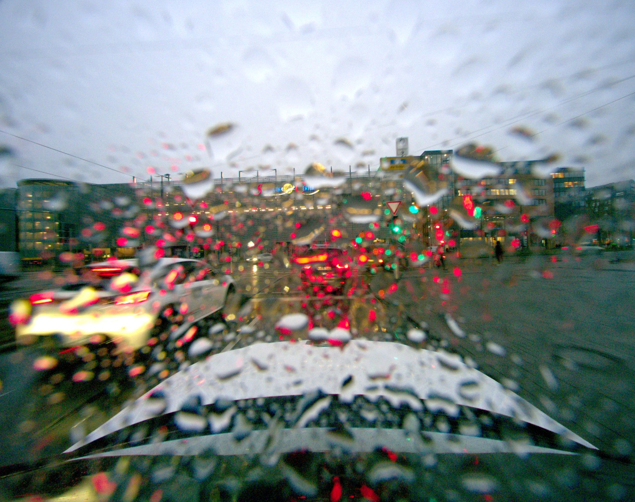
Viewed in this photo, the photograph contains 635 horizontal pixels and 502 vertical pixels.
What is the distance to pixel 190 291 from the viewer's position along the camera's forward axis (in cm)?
430

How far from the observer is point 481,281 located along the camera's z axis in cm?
928

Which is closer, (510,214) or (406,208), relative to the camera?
(406,208)

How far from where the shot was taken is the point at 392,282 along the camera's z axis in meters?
10.5

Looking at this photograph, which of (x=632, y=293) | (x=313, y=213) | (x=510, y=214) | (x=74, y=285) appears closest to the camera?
(x=74, y=285)

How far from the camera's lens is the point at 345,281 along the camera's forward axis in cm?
807

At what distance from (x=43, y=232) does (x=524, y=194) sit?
474 ft

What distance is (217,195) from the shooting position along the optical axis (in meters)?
11.9

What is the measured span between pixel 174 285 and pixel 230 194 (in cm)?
898

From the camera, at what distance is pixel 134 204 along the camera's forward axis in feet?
234

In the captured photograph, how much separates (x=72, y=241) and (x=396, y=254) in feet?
112

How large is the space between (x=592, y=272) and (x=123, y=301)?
15.9m

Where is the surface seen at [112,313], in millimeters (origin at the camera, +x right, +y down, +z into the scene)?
(-2840, 857, 3220)

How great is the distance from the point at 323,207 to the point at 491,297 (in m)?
62.1

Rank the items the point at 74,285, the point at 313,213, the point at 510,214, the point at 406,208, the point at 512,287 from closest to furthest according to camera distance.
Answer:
the point at 74,285 < the point at 512,287 < the point at 406,208 < the point at 313,213 < the point at 510,214

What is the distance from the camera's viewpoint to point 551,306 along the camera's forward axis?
5.16 m

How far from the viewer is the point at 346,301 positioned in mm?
7953

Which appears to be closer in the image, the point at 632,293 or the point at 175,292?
the point at 175,292

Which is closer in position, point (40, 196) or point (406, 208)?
point (406, 208)

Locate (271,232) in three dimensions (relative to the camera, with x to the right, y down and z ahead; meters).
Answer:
(-14.30, -4.82, 67.56)

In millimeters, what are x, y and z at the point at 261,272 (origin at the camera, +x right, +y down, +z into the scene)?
(-4359, 1637, 17055)

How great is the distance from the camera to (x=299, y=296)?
26.4 ft

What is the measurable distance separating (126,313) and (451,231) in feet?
40.5
